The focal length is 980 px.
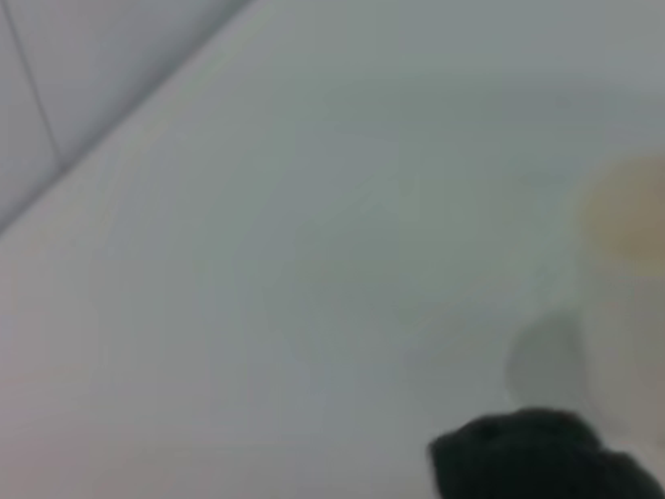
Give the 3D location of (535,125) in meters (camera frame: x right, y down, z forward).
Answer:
(0.113, -0.070, 0.543)

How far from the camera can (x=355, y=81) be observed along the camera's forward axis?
612 mm

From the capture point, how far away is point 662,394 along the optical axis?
0.342 m

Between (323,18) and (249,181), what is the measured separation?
0.213 m

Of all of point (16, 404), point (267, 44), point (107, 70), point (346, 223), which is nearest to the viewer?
point (16, 404)

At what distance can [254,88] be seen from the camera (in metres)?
0.620

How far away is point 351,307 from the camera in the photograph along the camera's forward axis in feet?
1.426

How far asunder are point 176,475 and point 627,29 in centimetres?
42.2

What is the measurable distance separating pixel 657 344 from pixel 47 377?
0.248m

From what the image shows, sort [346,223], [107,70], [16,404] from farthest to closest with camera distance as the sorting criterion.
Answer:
[107,70]
[346,223]
[16,404]

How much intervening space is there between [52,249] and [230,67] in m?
0.204

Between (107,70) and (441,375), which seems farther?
(107,70)

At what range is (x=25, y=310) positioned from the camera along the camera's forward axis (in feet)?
1.516

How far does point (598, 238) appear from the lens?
350 millimetres

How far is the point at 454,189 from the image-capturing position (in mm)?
501

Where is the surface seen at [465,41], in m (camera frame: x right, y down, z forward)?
(0.087, -0.137, 0.642)

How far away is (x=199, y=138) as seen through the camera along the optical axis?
57.5 cm

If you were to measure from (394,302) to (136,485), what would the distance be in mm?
135

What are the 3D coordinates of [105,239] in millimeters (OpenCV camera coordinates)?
(-113, -5, 502)

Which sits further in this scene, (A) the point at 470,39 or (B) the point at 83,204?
(A) the point at 470,39

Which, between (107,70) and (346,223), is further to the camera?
(107,70)

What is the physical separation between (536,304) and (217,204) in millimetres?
182

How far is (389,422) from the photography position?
37.6cm
